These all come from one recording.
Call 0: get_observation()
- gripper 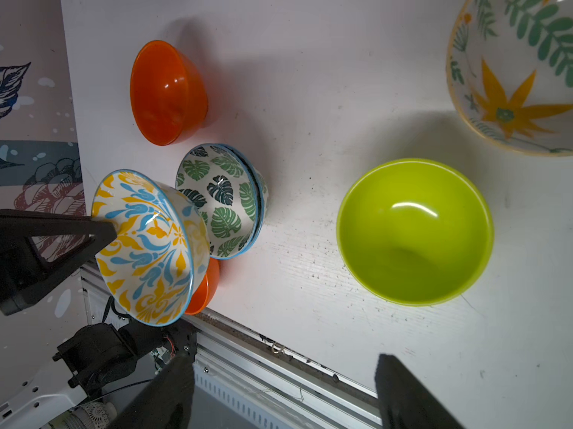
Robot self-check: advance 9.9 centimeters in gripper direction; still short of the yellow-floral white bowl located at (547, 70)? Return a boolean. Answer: True
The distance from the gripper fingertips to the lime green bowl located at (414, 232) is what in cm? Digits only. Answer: 19.4
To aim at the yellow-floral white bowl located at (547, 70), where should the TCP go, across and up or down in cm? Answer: right 19.3, up 9.9
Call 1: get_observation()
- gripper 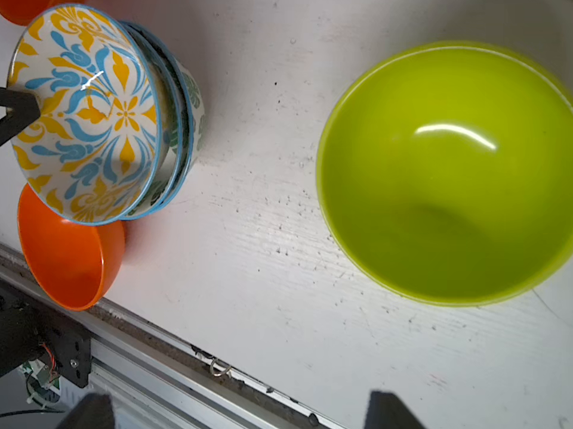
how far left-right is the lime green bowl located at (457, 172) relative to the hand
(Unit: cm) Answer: right 11.6
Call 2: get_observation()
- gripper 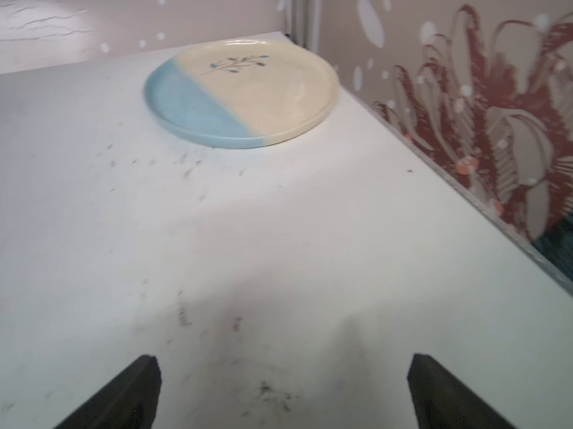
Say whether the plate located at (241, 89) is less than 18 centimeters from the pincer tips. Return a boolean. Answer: False
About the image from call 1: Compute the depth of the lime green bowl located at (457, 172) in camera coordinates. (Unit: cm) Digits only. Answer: 21.5
